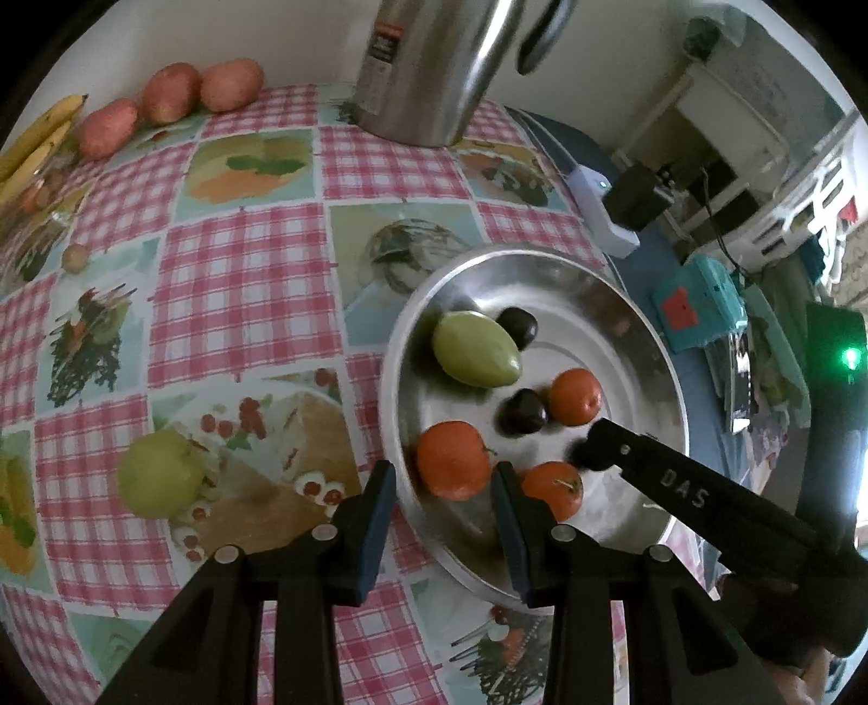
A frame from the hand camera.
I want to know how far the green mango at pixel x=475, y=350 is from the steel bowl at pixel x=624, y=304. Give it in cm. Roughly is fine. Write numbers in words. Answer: fifteen centimetres
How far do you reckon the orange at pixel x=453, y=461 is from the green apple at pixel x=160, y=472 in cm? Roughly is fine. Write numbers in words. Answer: fourteen centimetres
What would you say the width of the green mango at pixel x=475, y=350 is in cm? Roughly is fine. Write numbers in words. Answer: five centimetres
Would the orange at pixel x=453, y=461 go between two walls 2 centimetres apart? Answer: no
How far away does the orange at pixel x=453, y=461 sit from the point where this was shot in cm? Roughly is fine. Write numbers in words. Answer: fifteen centimetres
